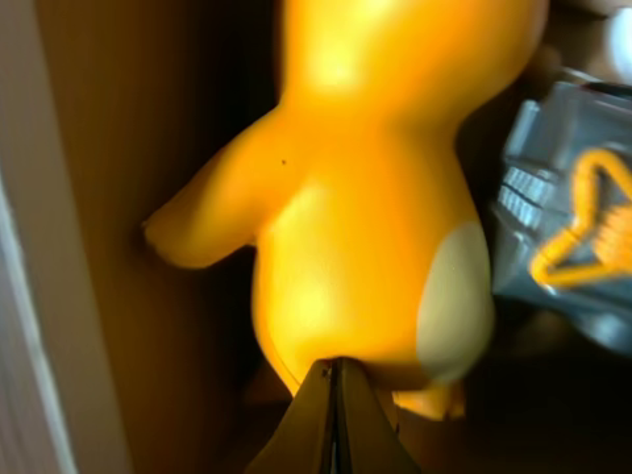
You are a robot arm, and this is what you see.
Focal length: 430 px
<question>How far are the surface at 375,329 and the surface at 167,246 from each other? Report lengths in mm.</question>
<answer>Approximately 49 mm.</answer>
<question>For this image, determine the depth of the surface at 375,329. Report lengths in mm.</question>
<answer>Approximately 91 mm.</answer>
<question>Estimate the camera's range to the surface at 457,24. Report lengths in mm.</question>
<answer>The camera is 84 mm from the surface at 457,24.</answer>
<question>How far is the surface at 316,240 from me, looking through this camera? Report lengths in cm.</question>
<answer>9 cm.</answer>
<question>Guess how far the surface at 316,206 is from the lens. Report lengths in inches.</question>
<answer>Approximately 4 in.</answer>
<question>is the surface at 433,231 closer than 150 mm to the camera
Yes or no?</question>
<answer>yes</answer>
